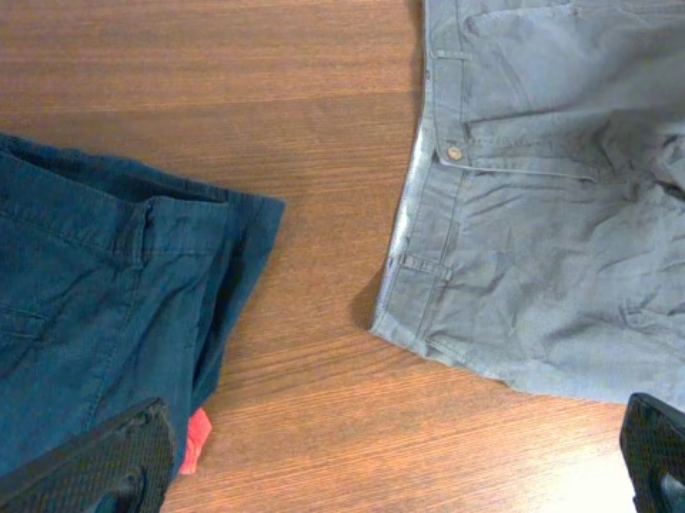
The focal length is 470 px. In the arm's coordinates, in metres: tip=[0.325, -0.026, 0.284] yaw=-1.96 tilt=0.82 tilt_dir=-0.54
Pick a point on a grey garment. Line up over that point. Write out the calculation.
Grey garment: at (622, 258)
Going straight down, the gripper lands at: (339, 423)
Gap right in the picture ≈ 0.273 m
Gap up in the picture ≈ 0.159 m
Picture right, in the arm's axes = (cos(yaw), sin(yaw)) = (cos(-1.96), sin(-1.96)) = (-0.379, -0.925)
Picture up, in the arm's axes = (-sin(yaw), cos(yaw)) = (0.925, -0.379)
Move = gap right · picture right + gap up · picture up = 0.273 · (-0.379, -0.925) + 0.159 · (0.925, -0.379) = (0.044, -0.313) m
Target = tip + move = (0.325, -0.026) + (0.044, -0.313) = (0.369, -0.339) m
Length of the move = √(0.044² + (-0.313)²) = 0.316 m
Lined up before moving (within 0.02 m)? 0.316 ≥ 0.02, so no
